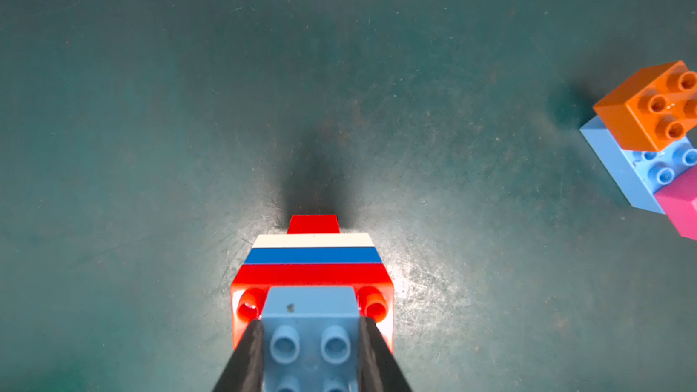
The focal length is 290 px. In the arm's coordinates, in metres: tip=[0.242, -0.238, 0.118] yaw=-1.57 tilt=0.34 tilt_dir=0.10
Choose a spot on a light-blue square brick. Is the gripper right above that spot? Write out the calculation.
Light-blue square brick: pixel (310, 352)
Spot straight below the gripper: (308, 342)
Offset right in the image ≈ 0.001 m
Offset up in the image ≈ 0.003 m
Image right, in the arm's axes = (cos(yaw), sin(yaw)) = (cos(-1.57), sin(-1.57)) = (0.001, -1.000)
Image up, in the arm's axes = (-sin(yaw), cos(yaw)) = (1.000, 0.001)
Move = offset right * image right + offset up * image up = 0.001 * (0.001, -1.000) + 0.003 * (1.000, 0.001) = (0.003, -0.001) m
Target = tip + move = (0.242, -0.238) + (0.003, -0.001) = (0.245, -0.239) m
Distance to move = sqrt(0.003^2 + (-0.001)^2) = 0.003 m
Lined up (within 0.02 m)? 0.003 < 0.02, so yes
